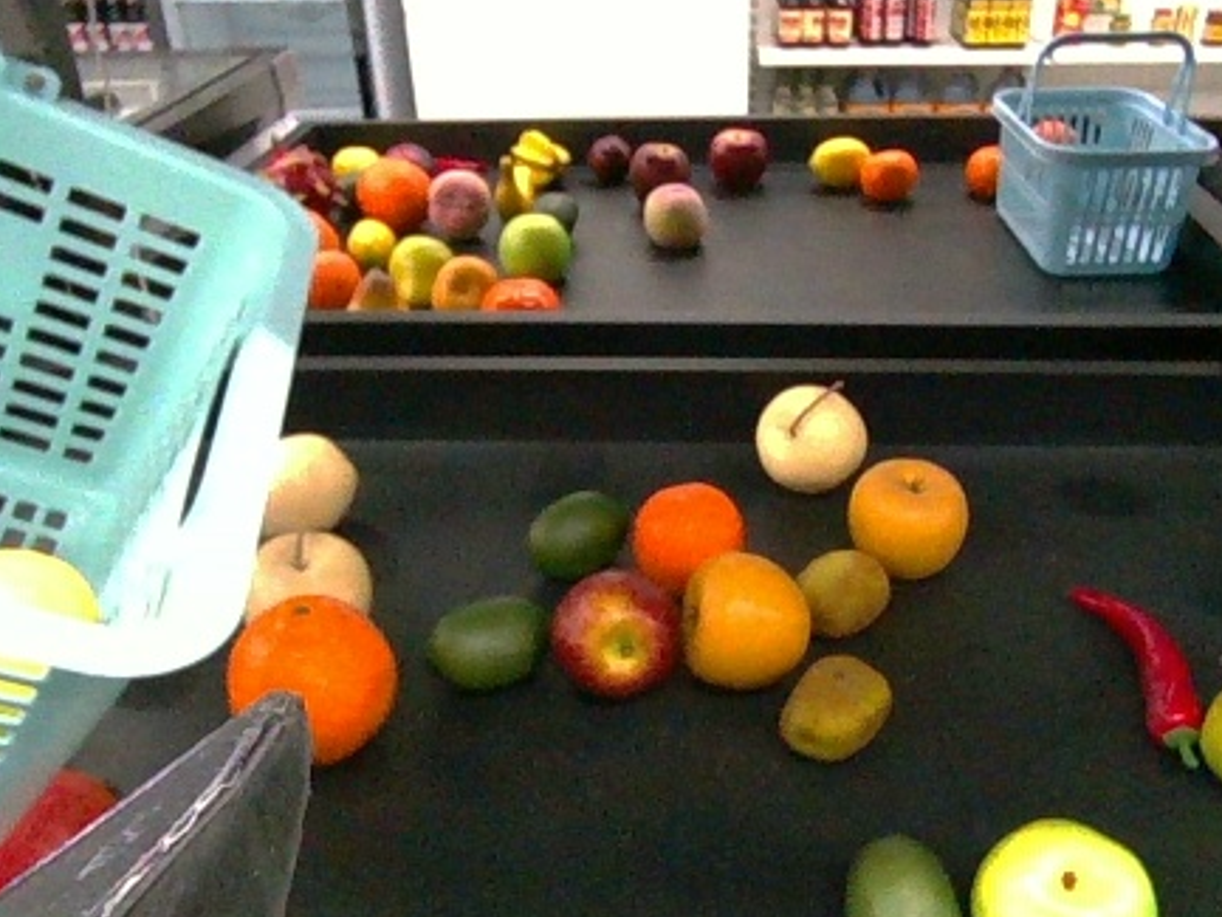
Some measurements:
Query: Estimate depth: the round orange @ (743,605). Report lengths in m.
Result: 0.703 m
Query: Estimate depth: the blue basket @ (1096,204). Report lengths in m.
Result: 1.277 m
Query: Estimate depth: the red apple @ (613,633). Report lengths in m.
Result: 0.695 m
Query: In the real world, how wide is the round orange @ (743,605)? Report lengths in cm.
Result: 8.1 cm
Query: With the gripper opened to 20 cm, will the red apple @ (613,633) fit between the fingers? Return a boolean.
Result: true
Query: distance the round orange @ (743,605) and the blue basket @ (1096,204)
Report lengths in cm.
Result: 81.8 cm
